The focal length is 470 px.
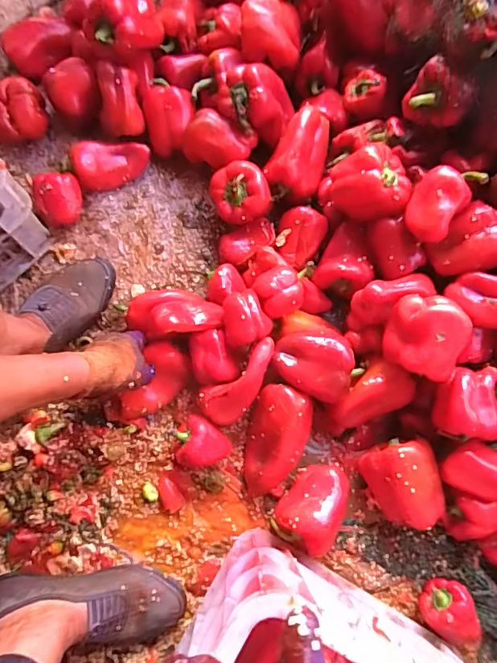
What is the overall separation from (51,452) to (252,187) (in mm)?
462

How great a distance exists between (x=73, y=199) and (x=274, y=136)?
314 mm

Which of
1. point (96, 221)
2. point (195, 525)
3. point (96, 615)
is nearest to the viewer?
point (96, 615)

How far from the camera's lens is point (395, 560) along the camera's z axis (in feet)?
2.13

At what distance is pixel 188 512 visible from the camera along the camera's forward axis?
0.66 meters

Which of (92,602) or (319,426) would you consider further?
(319,426)

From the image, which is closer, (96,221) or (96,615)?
(96,615)

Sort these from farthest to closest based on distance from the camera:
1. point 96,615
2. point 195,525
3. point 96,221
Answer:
point 96,221 → point 195,525 → point 96,615

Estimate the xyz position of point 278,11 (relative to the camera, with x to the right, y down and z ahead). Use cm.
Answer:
(4.4, -46.2, 67.5)

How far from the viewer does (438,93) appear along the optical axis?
0.60 m

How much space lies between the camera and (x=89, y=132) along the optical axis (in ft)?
2.46

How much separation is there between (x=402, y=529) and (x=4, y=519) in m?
0.55

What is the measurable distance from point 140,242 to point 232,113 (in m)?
0.23

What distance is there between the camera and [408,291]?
606 millimetres

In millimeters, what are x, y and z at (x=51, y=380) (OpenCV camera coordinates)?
(-198, 49, 470)

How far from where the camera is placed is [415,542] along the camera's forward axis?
0.65m

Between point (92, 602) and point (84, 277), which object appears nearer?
point (92, 602)

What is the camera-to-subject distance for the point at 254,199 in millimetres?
666

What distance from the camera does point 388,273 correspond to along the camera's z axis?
2.086 feet

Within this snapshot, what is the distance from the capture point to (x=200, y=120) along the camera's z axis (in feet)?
2.22

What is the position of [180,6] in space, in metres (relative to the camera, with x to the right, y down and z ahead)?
(-0.108, -0.517, 0.742)

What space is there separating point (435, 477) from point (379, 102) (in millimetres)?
536

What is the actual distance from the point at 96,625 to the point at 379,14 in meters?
0.90
